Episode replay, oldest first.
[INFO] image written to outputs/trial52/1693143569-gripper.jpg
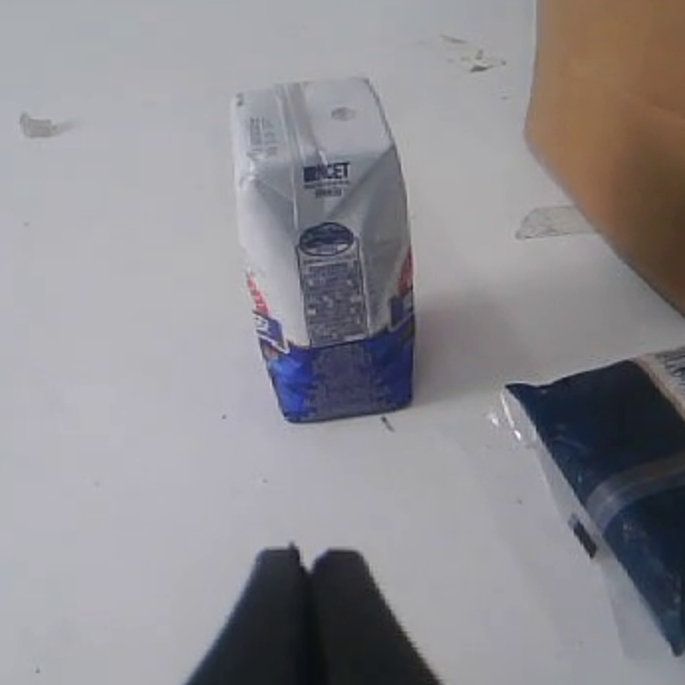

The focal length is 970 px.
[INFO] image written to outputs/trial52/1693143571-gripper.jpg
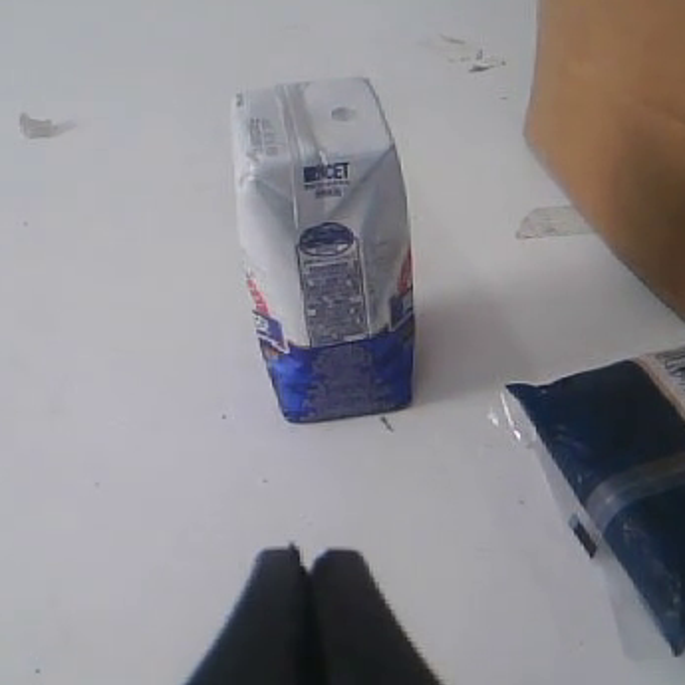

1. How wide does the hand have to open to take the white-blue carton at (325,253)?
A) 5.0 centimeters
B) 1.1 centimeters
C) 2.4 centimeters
A
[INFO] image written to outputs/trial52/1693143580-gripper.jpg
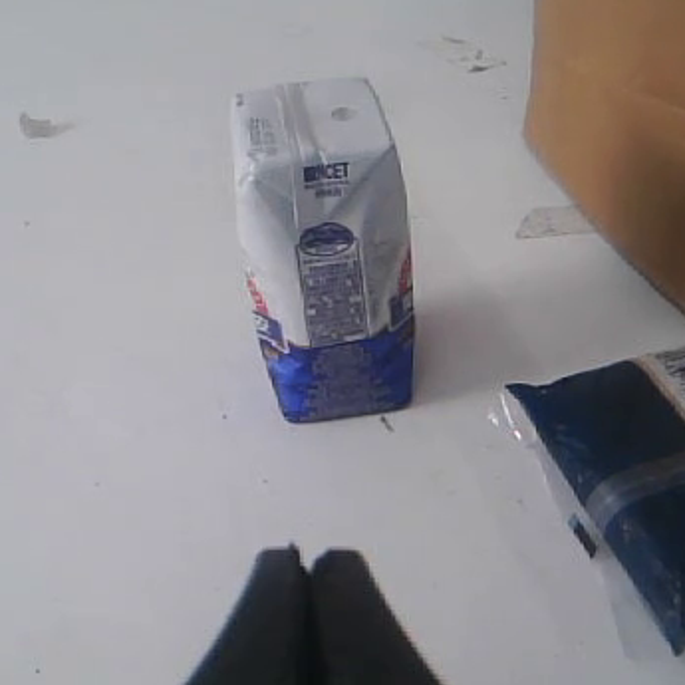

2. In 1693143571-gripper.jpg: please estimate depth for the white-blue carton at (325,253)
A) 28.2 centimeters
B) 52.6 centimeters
A
